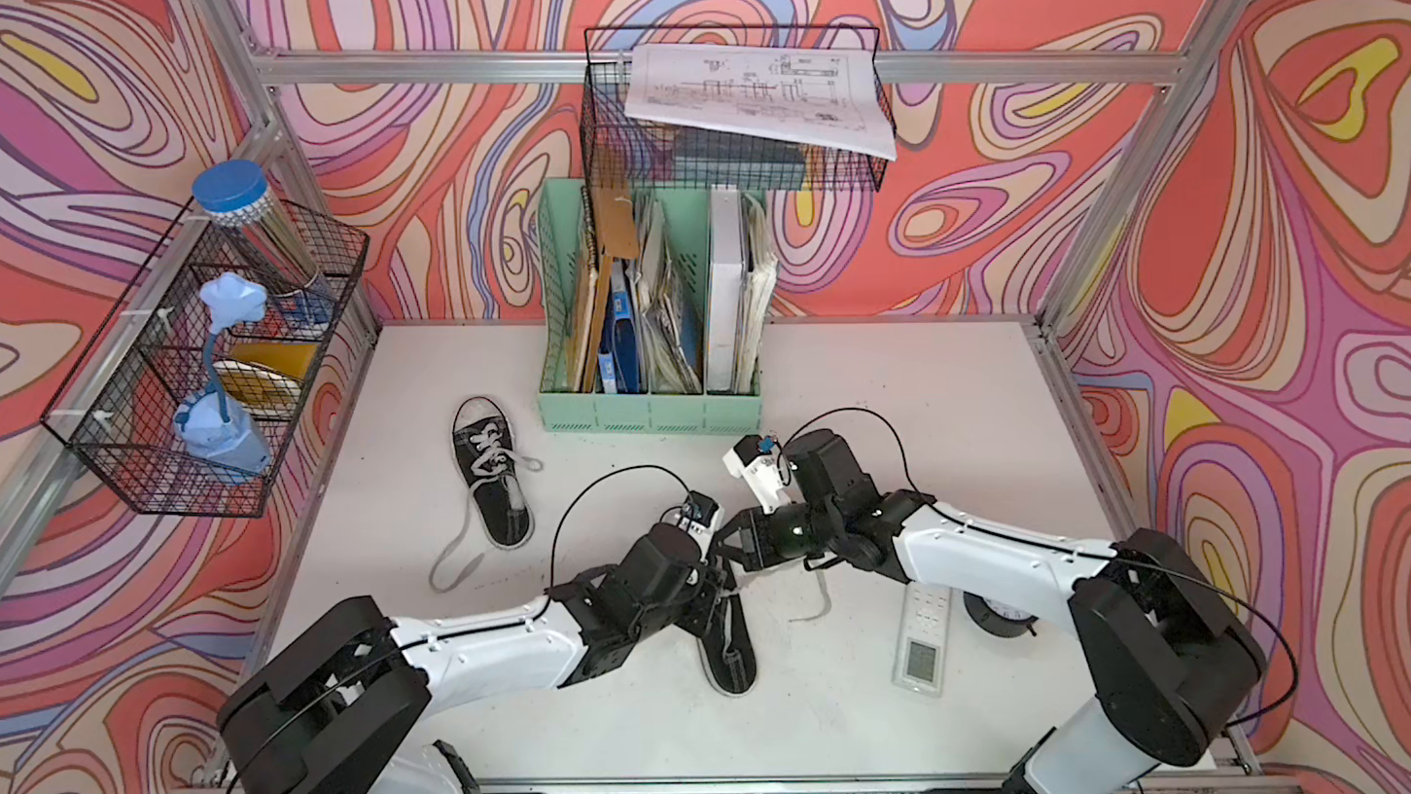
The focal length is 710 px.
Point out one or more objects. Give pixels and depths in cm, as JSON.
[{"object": "green perforated file organizer", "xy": [681, 214], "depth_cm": 108.0}, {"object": "white book in organizer", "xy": [723, 244], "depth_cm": 94.6}, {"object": "white printed paper sheet", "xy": [833, 96], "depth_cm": 85.1}, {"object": "blue lidded jar", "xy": [235, 196], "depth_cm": 70.2}, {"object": "yellow tin in basket", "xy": [255, 374], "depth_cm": 71.4}, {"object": "white remote control", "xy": [920, 648], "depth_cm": 86.1}]
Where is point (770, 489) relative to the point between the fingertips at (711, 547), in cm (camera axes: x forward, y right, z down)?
-5.4, 6.5, -7.7
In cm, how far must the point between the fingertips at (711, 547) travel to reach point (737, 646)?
11.9
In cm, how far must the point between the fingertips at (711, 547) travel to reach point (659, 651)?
14.6
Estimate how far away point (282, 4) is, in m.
0.865
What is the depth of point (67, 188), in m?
0.651
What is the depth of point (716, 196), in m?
1.026
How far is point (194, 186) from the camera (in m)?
0.712
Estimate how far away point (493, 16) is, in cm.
89.0
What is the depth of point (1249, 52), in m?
0.834
